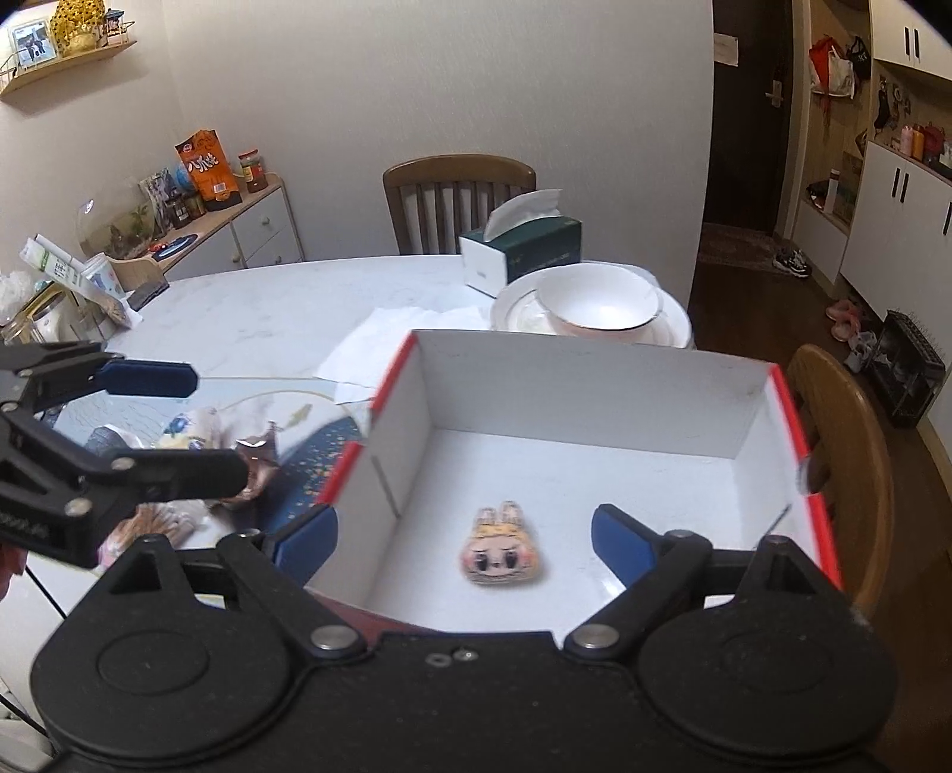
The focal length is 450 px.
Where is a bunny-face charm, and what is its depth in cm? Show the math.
Location: (503, 550)
Edges: (460, 560), (532, 537)
Size in pixels = √((532 - 460)² + (560 - 537)²) = 76 px
Physical size ≈ 5.0 cm
Depth = focal length × physical size / size in pixels = 450 × 5.0 / 76 = 29.6 cm
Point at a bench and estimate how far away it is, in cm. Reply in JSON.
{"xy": [268, 310], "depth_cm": 60.8}
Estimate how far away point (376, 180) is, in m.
1.19
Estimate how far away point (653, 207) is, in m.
1.11
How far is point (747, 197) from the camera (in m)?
2.24
